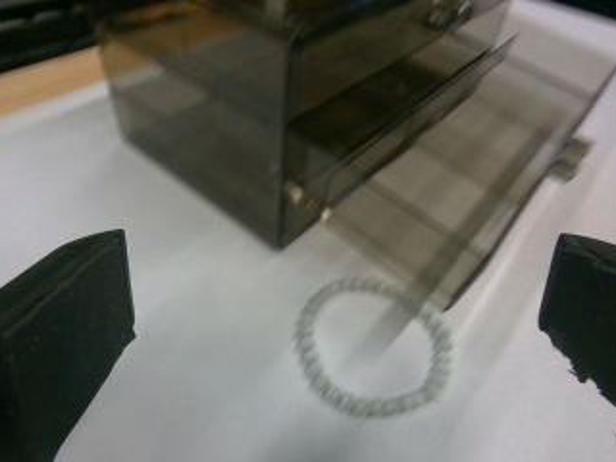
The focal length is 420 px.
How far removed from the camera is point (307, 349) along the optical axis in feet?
0.567

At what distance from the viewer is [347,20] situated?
0.155 m

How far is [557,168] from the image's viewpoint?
199 millimetres

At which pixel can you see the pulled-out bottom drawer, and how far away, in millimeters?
(466,181), 258 millimeters

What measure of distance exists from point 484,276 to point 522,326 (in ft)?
0.096

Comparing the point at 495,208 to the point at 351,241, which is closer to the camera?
the point at 351,241

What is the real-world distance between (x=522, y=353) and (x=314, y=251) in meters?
0.103

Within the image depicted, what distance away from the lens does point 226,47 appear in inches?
6.10

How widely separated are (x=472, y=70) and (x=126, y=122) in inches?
9.29

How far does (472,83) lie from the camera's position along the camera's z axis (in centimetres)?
31.8

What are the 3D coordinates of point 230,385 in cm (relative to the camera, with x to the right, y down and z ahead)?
(-3.0, 5.9, 15.9)

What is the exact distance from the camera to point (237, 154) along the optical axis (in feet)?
0.608

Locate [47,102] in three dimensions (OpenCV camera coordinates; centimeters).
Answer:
(-17.7, -8.7, 27.6)

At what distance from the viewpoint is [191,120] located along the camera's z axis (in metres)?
0.195

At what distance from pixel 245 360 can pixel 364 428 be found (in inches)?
2.05

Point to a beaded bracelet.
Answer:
[374,347]

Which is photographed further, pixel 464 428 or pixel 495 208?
pixel 495 208

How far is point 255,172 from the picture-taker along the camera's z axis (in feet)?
0.602

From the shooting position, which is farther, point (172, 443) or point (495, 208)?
point (495, 208)
